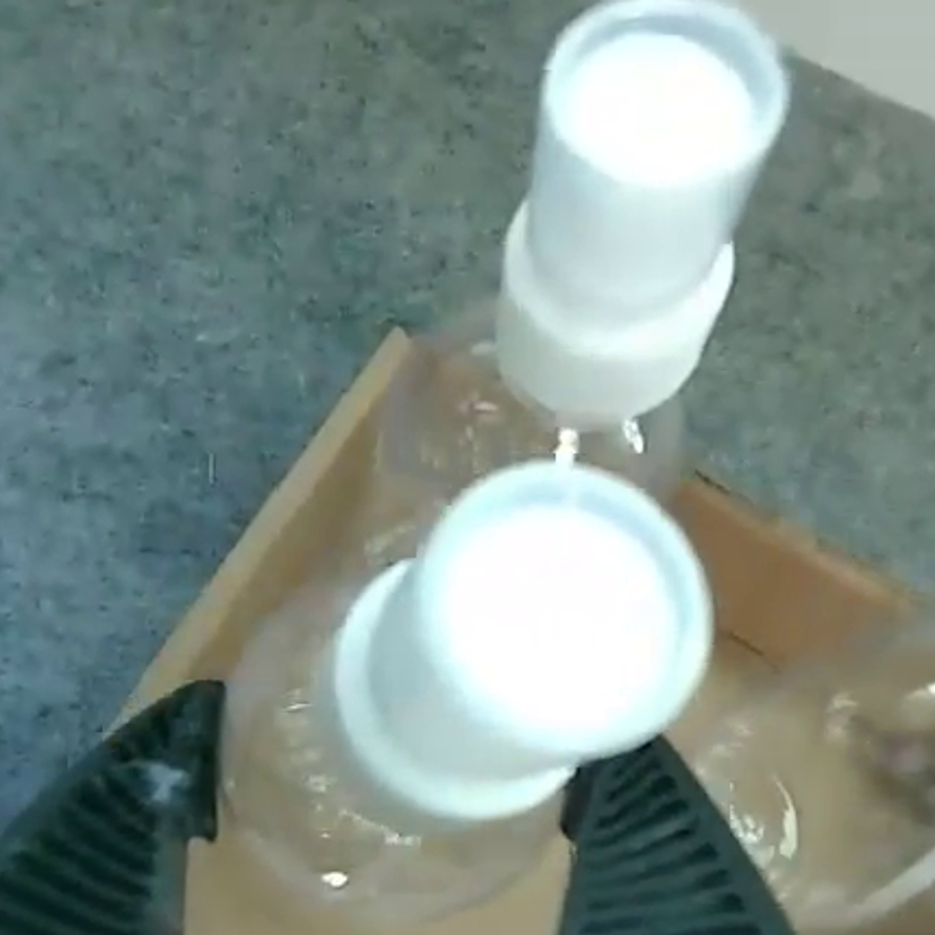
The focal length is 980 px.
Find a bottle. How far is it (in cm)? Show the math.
Location: (877, 779)
Edges: (868, 637), (868, 923)
Span in pixels = 923 - 637 = 286 px
Physical span ≈ 4.0 cm
Depth = focal length × physical span / span in pixels = 980 × 4.0 / 286 = 13.7 cm
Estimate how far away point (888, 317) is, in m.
0.26
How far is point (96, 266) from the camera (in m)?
0.23
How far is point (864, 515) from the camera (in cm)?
23.4
